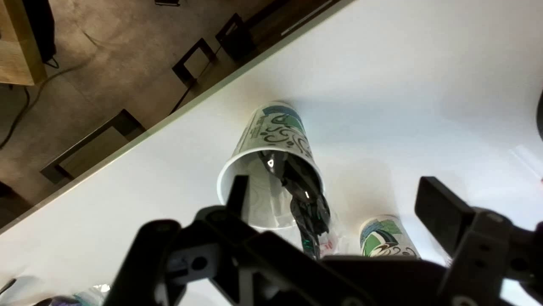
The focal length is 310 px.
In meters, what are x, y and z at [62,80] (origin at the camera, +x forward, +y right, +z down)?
(1.315, -0.894, -0.312)

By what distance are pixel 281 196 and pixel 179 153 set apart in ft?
0.551

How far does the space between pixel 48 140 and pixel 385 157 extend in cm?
165.2

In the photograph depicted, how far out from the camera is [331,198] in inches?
16.19

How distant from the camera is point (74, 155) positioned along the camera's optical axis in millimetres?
540

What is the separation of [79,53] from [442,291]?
1494 millimetres

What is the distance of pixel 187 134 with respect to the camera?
366mm

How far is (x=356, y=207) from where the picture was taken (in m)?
0.418

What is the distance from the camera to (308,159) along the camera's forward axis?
9.12 inches

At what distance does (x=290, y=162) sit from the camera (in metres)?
0.241

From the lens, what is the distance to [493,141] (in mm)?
354

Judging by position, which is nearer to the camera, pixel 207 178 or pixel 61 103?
pixel 207 178

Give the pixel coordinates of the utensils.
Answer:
[303, 187]

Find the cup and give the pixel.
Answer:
[275, 131]

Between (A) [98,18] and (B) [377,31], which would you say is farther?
(A) [98,18]

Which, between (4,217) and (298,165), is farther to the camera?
(4,217)

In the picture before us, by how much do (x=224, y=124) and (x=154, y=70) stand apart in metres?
1.058

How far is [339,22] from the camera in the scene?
0.950 feet

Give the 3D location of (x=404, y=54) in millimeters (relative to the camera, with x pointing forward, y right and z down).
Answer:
(304, 127, -98)
